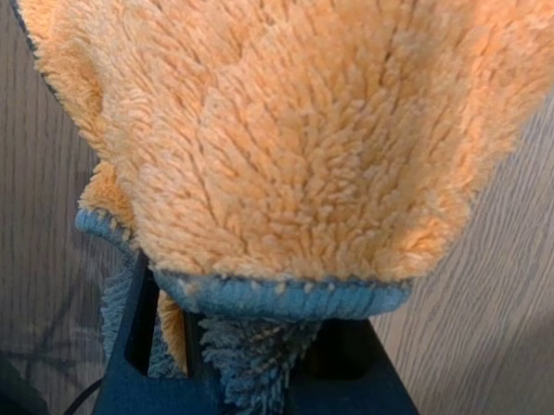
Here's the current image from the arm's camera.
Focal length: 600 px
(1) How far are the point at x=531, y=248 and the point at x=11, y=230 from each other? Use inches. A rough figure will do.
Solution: Just about 16 inches.
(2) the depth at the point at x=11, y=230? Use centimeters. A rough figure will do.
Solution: I'd estimate 45 centimeters.
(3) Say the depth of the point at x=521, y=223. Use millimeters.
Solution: It's 480 millimeters away.
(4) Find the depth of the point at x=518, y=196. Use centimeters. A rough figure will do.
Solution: Looks like 47 centimeters.
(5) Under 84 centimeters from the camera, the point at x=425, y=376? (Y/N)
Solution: Y
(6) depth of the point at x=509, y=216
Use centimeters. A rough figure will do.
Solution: About 48 centimeters from the camera.
